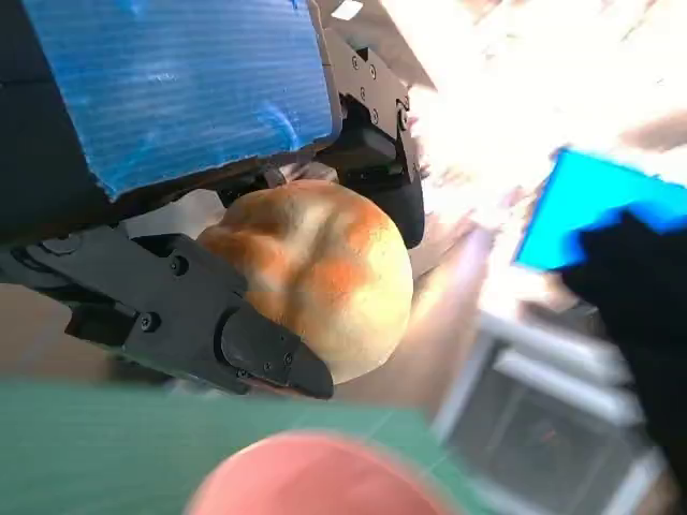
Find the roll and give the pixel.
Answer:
(321, 275)

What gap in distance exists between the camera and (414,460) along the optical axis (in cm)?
52.8

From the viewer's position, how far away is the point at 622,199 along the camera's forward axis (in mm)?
1077

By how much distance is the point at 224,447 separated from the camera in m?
0.435

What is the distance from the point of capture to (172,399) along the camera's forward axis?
0.480 meters

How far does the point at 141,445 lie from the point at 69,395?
101mm

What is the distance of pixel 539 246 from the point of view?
1.125 m

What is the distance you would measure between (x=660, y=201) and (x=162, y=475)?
4.061 feet

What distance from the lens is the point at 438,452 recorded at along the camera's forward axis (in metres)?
0.564

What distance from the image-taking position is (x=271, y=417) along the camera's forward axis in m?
0.507

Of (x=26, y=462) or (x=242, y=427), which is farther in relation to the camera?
(x=242, y=427)

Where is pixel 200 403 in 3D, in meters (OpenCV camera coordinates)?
(-0.165, 0.167, 0.487)

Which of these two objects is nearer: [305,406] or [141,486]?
[141,486]

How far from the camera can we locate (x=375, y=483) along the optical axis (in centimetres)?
34.5

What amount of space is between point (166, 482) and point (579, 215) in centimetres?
111.3

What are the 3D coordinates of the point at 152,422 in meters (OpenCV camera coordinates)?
(-0.197, 0.169, 0.435)

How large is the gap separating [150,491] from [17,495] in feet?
0.308
